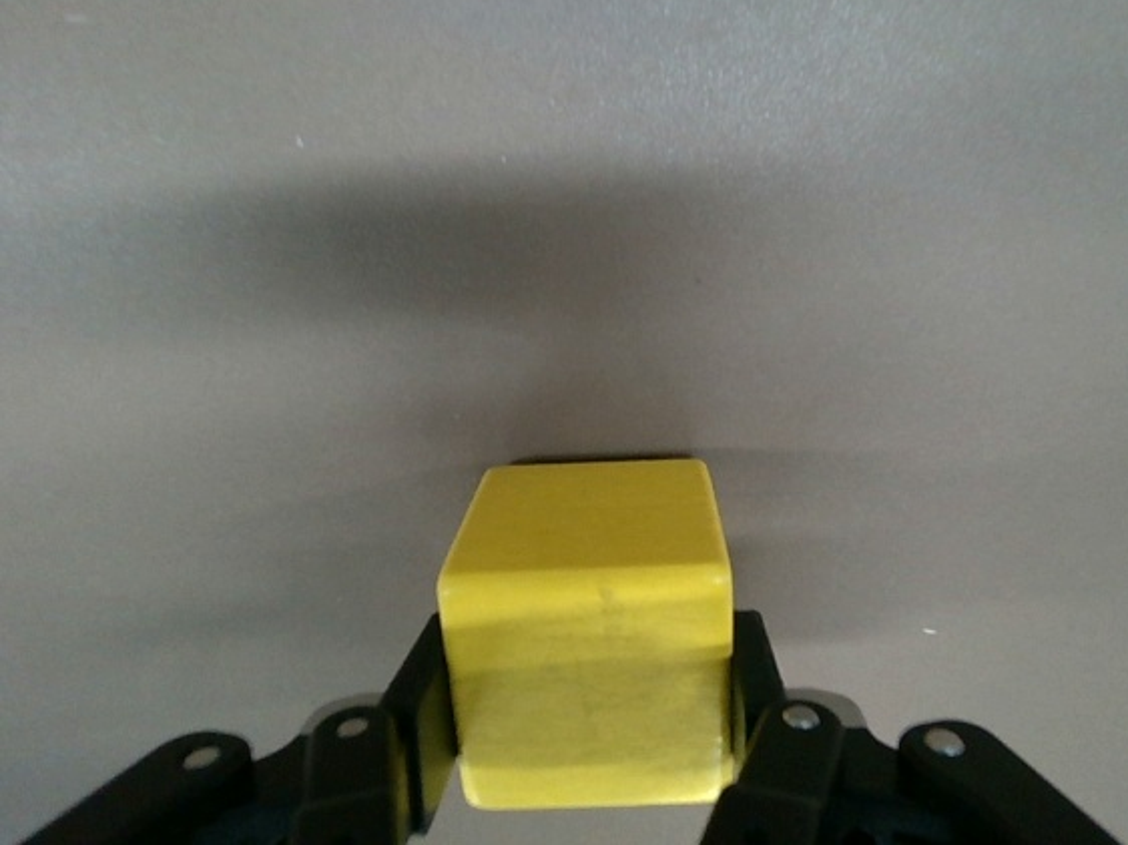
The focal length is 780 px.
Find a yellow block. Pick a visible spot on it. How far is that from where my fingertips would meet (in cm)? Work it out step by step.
Where the fingertips would meet: pixel (596, 649), depth ~ 16.4 cm
Yellow block: pixel (587, 575), depth ~ 13.5 cm
Ahead = object depth - fingertip depth = 13.5 - 16.4 = -2.9 cm
Right of the fingertips ~ 0.0 cm
Down from the fingertips ~ -2.4 cm
Total distance = sqrt(ahead**2 + right**2 + down**2) = sqrt((-2.9)**2 + 0.0**2 + (-2.4)**2) = 3.8 cm
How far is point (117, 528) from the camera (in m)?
0.189
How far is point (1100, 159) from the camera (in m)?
0.173
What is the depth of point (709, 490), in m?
0.164
